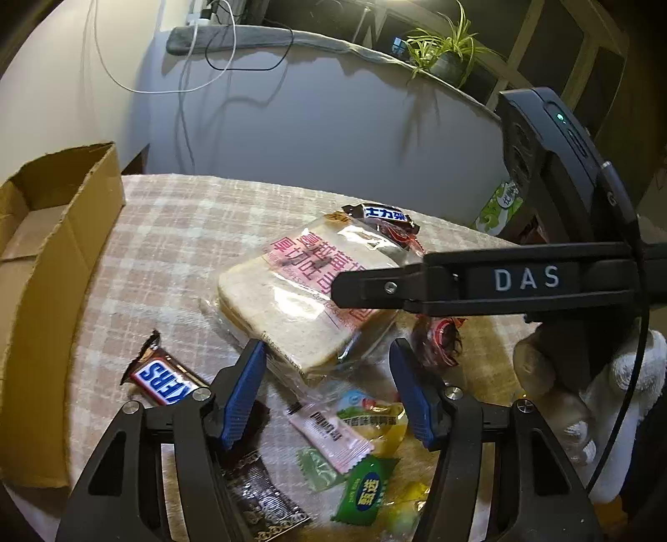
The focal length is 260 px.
Distance from camera: which is greater, the point at <318, 405> or the point at <407, 206>? Reply in plain English. Comparing how far the point at <318, 405> and the point at <407, 206> are from the camera, the farther is the point at <407, 206>.
Let me know the depth of the point at <180, 415>. Reply in plain English. The depth of the point at <180, 415> is 60 millimetres.
So how far away from us is the point at <128, 161> in this picture? Reply in plain English. The point at <128, 161> lies at roughly 418 millimetres from the camera.
Under 1000 millimetres from the camera, the point at <165, 150>? (yes/no) yes
So how far away from us is the point at <267, 484> in this picture? Reply in plain English. The image puts the point at <267, 484> at a depth of 91 millimetres.
Let me know the depth of the point at <272, 234>. Reply in plain English. In this image, the depth of the point at <272, 234> is roughly 211 millimetres.
what's the real distance the point at <165, 150> to the point at <267, 484>
Reply in plain English. The 3D distance between the point at <165, 150> and the point at <267, 484> comes to 753 millimetres.
So how far is the point at <407, 206> from the point at <272, 234>? Reply in plain English. The distance of the point at <407, 206> from the point at <272, 234> is about 712 millimetres.
